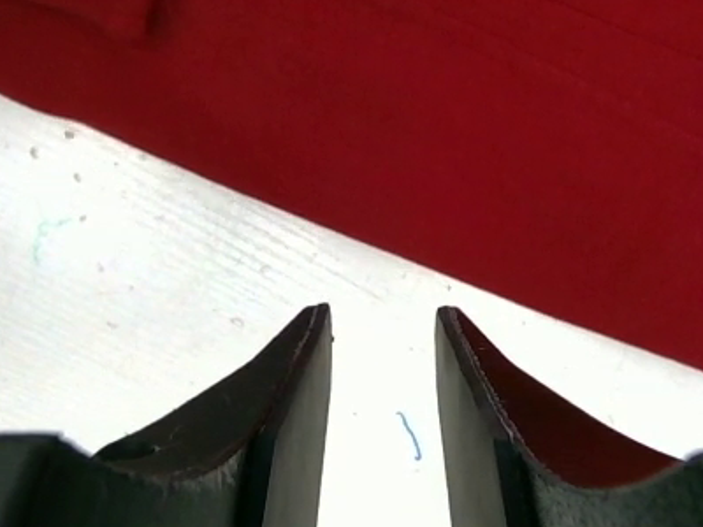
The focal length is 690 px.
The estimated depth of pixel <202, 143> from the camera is 0.26 meters.
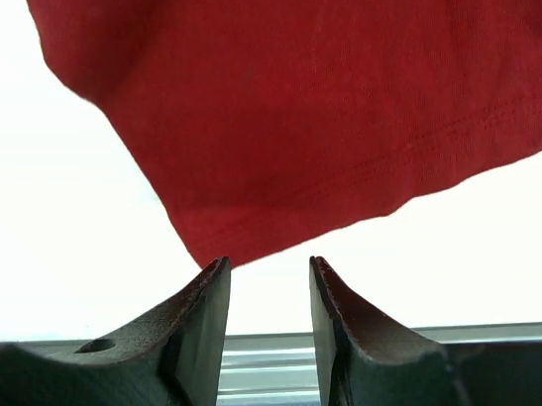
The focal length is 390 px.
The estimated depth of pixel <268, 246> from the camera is 0.19 meters.
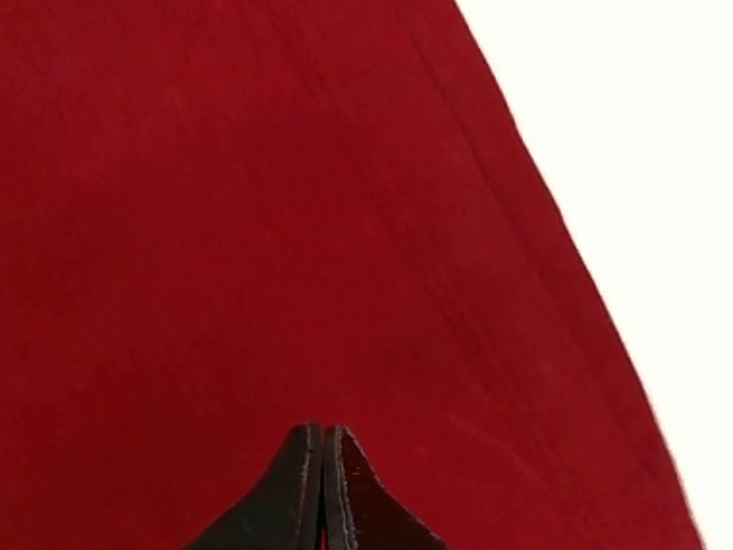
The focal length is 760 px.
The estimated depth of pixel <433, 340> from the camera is 0.19 meters.
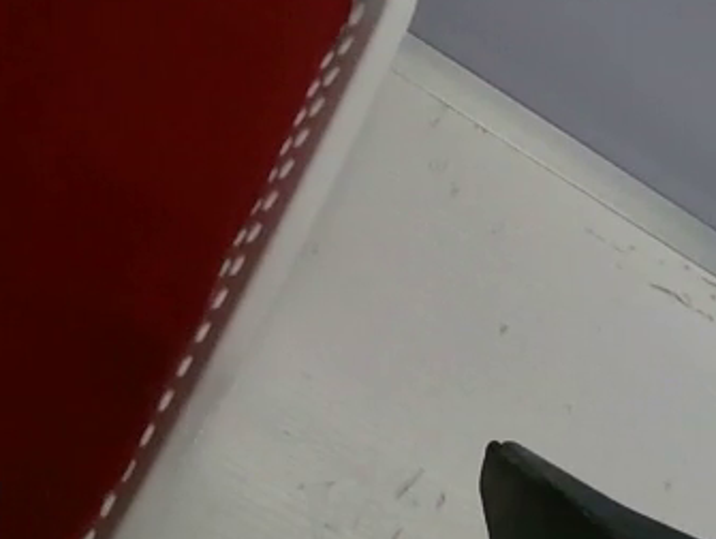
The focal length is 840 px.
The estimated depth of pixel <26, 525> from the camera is 0.22 meters.
